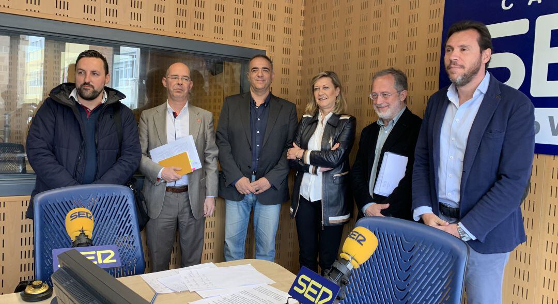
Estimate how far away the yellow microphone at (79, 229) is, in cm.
139.1
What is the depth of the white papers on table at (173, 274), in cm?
177.1
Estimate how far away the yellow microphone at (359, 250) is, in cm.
114.2
